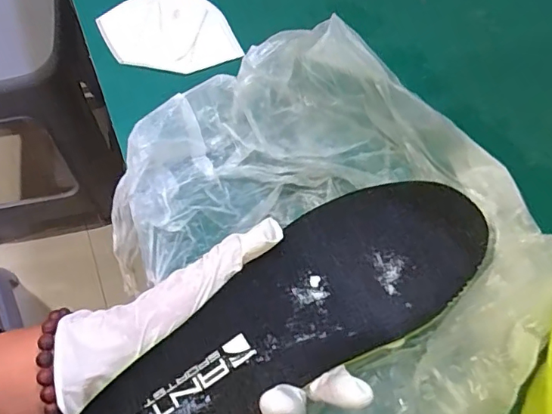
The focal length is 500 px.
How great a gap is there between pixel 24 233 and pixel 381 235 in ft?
3.170

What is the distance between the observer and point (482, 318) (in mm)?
330

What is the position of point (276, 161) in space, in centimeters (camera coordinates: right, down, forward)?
(0.0, -3.6, 39.1)

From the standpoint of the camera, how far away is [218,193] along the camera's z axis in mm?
369

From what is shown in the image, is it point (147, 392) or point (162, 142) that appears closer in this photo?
point (147, 392)

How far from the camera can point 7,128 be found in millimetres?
1166

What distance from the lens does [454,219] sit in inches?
13.32

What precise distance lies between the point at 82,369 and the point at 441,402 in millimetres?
202

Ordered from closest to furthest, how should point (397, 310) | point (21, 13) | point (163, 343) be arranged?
point (163, 343), point (397, 310), point (21, 13)

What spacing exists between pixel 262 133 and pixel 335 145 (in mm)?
67

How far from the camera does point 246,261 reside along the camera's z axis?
0.306m

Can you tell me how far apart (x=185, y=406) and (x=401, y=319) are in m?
0.135

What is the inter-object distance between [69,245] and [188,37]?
81.8 cm

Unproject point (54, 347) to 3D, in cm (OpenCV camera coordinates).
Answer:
(-13.5, 8.6, 29.8)

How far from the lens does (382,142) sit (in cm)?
41.8

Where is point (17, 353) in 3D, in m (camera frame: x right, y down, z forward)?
(-0.165, 0.094, 0.310)

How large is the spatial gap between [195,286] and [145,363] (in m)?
0.050

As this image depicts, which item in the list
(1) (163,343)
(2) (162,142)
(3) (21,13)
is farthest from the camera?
(3) (21,13)

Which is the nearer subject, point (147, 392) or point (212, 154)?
point (147, 392)

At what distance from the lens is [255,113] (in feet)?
1.231

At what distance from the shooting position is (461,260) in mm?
330

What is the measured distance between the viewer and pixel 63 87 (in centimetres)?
76.3

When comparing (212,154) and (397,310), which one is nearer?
(397,310)
